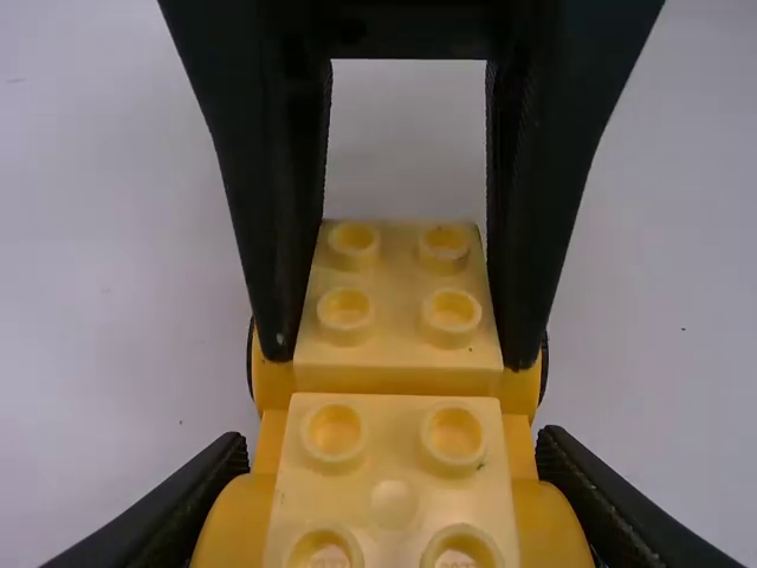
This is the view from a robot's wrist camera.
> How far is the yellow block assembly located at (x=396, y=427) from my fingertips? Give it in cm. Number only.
3.2
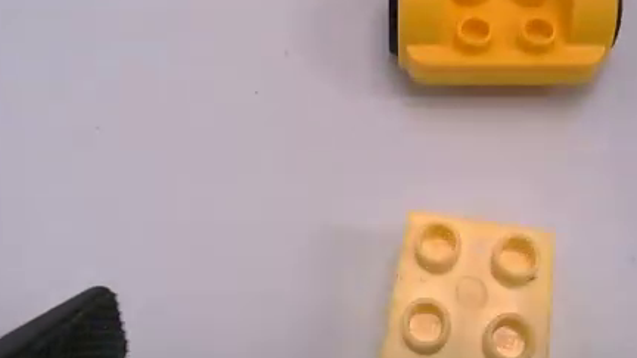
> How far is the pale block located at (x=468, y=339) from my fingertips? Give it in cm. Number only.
1.5
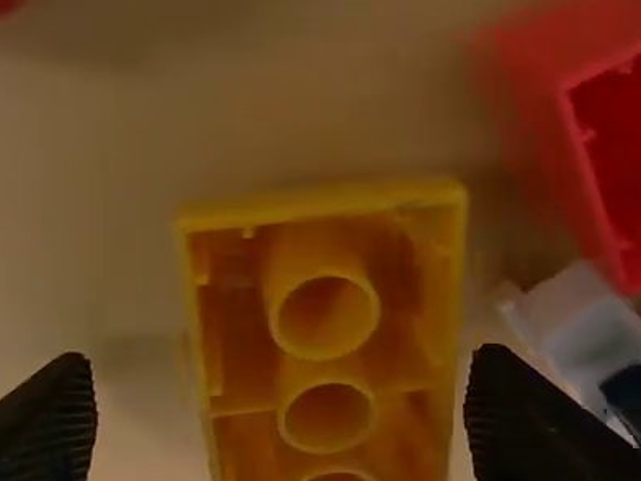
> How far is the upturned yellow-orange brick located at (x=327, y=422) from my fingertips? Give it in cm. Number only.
1.2
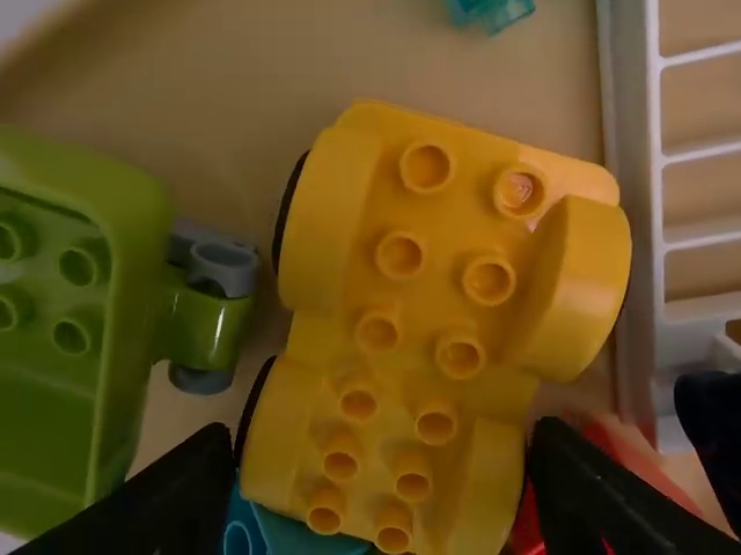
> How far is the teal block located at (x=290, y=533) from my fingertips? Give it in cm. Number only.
2.6
